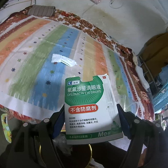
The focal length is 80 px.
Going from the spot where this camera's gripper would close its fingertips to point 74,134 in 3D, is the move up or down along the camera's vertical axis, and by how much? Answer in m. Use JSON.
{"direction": "down", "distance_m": 0.021}

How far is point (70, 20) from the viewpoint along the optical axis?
76.2 centimetres

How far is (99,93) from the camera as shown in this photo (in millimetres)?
108

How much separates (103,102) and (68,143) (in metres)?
0.07

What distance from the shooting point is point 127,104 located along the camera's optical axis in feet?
1.68

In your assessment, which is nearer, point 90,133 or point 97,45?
point 90,133

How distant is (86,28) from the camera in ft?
2.80

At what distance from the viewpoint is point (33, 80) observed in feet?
0.93

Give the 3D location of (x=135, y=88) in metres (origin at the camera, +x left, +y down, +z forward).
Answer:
(-0.563, 0.050, 0.729)

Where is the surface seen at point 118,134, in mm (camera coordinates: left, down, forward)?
(-40, 60, 74)

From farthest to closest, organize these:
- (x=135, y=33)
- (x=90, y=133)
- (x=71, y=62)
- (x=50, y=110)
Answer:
(x=135, y=33) > (x=71, y=62) > (x=50, y=110) > (x=90, y=133)

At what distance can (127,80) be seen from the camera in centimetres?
72.8

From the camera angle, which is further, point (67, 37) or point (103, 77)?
point (67, 37)

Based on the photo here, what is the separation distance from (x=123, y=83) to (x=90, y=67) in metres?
0.34

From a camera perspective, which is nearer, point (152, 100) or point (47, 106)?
point (47, 106)

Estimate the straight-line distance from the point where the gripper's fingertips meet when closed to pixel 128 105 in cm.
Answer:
51.1

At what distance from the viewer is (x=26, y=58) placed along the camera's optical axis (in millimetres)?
306

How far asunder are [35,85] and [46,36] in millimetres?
407

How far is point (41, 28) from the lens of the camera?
47.3 cm

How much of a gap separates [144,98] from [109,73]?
544 mm

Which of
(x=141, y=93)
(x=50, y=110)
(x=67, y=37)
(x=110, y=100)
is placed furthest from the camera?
(x=141, y=93)

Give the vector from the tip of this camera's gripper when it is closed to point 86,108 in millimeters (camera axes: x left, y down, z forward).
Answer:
(10, -6, -33)

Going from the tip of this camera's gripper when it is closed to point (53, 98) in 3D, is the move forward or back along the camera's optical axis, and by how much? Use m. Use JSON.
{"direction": "forward", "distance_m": 0.166}

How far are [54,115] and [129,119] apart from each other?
86 millimetres

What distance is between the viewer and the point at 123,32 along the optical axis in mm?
946

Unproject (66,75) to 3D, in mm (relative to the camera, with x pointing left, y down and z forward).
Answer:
(89, -43, 381)

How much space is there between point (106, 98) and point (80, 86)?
0.04 metres
